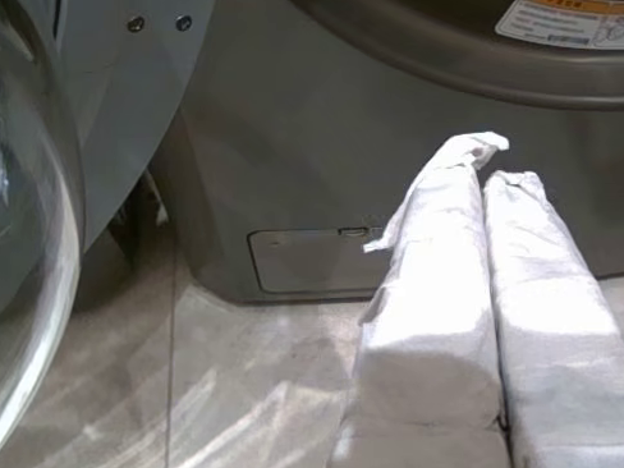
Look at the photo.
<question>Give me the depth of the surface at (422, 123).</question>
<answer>0.533 metres</answer>
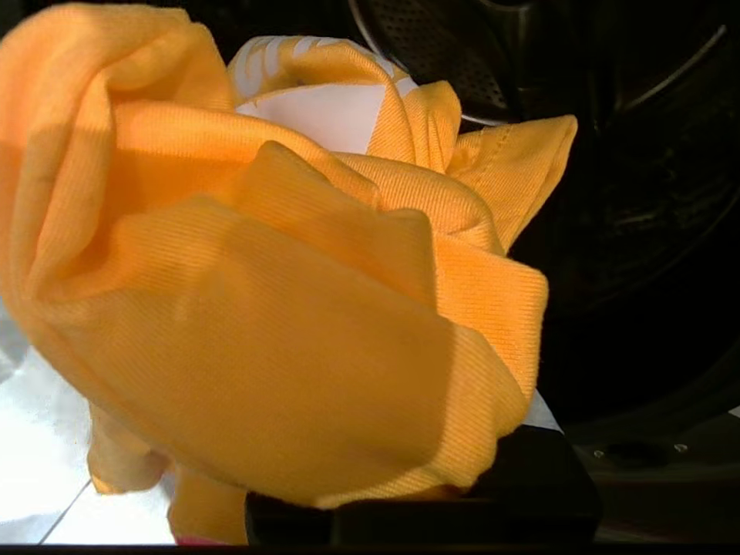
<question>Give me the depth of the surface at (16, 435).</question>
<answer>0.622 metres</answer>
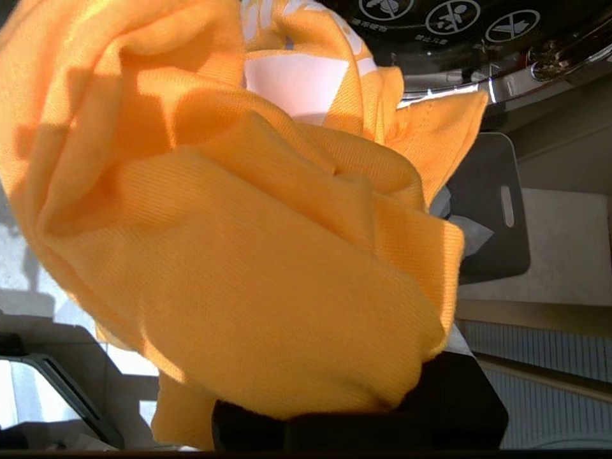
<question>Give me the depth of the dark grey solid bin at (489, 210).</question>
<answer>0.809 metres</answer>
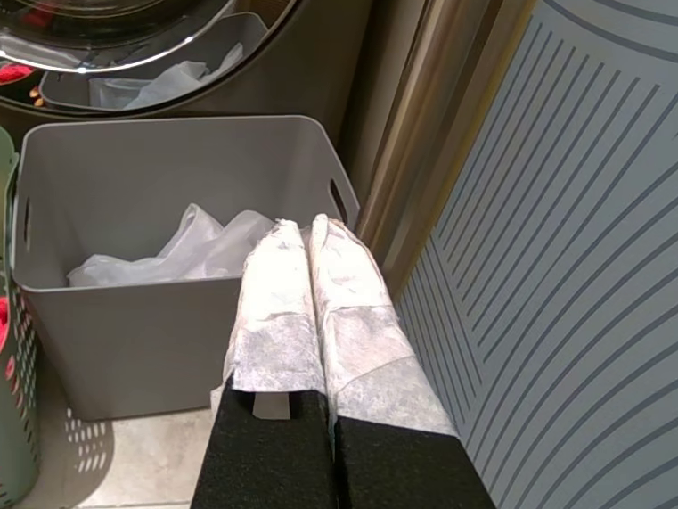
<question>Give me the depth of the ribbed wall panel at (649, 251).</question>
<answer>0.245 metres</answer>
